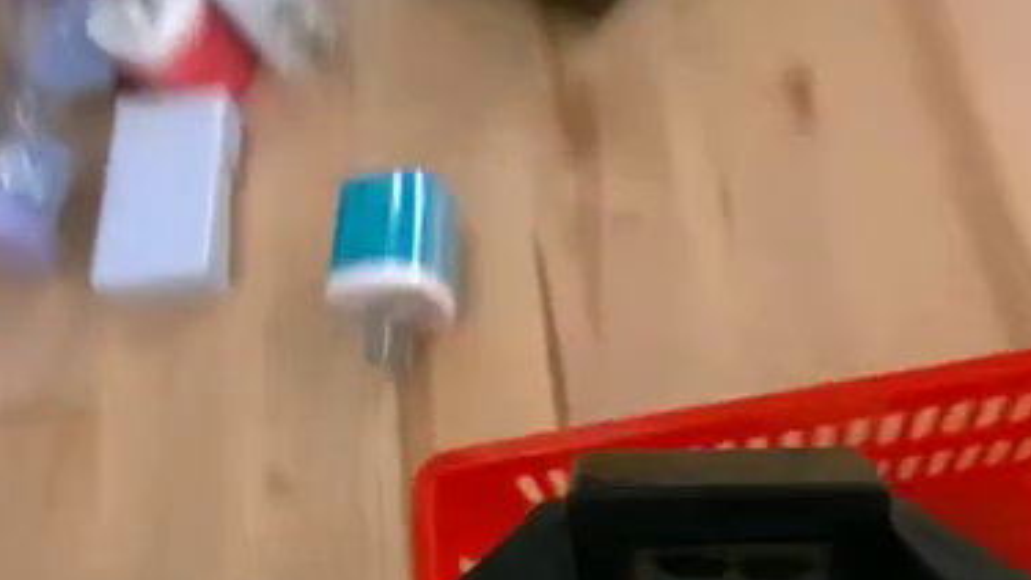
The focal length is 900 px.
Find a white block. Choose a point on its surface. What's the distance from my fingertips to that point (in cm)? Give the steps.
Where the fingertips would meet: at (738, 549), depth: about 10.9 cm
White block: at (177, 130), depth: about 26.5 cm
Forward = object depth - fingertip depth = 26.5 - 10.9 = 15.6 cm
Right of the fingertips: about -15.2 cm
Down from the fingertips: about -9.8 cm
Straight-line distance = sqrt(forward^2 + right^2 + down^2) = sqrt(15.6^2 + (-15.2)^2 + (-9.8)^2) = 23.9 cm
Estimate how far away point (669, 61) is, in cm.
27.3
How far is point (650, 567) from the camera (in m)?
0.094
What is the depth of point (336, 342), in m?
0.255
